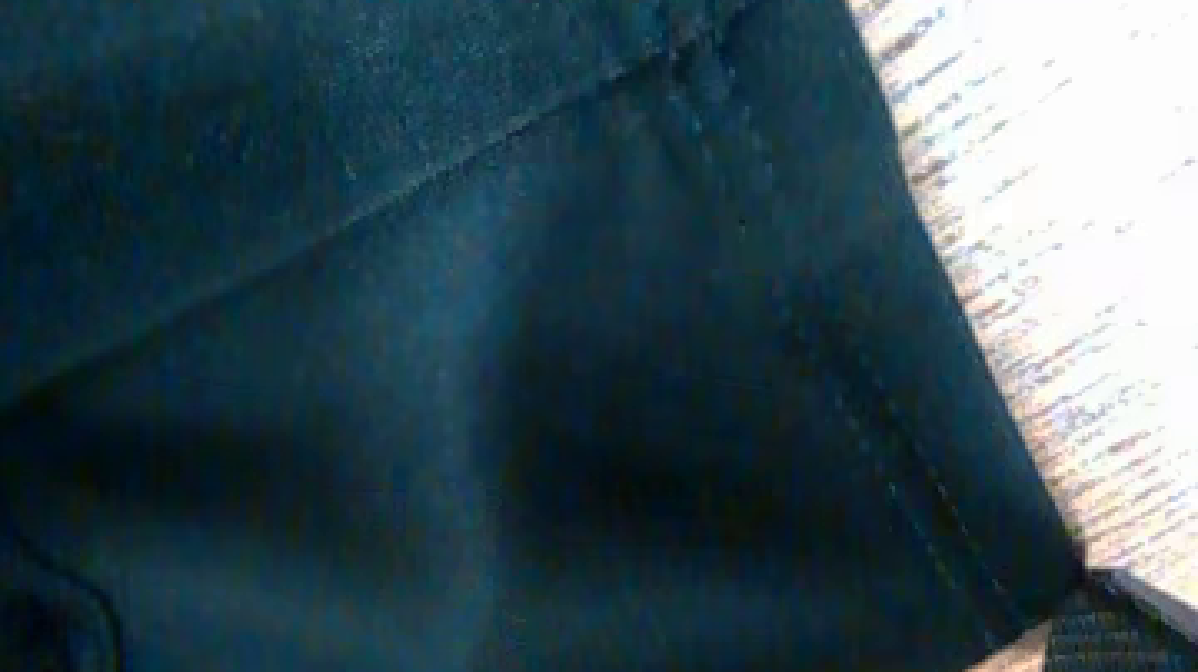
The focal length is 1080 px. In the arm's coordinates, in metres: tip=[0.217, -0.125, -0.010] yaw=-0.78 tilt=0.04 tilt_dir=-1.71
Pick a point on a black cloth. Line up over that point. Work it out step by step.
Black cloth: pixel (194, 128)
Going straight down, the gripper lands at: (547, 622)
Offset right in the picture ≈ -0.025 m
Offset up in the picture ≈ 0.046 m
Picture right, in the arm's axes = (cos(yaw), sin(yaw)) = (cos(-0.78), sin(-0.78)) = (0.711, -0.703)
Picture up, in the arm's axes = (-sin(yaw), cos(yaw)) = (0.703, 0.711)
Move = offset right · picture right + offset up · picture up = -0.025 · (0.711, -0.703) + 0.046 · (0.703, 0.711) = (0.015, 0.050) m
New position = tip + move = (0.217, -0.125) + (0.015, 0.050) = (0.232, -0.075) m
Length of the move = √(0.015² + 0.050²) = 0.052 m
Lined up before moving (within 0.02 m)? 0.052 ≥ 0.02, so no
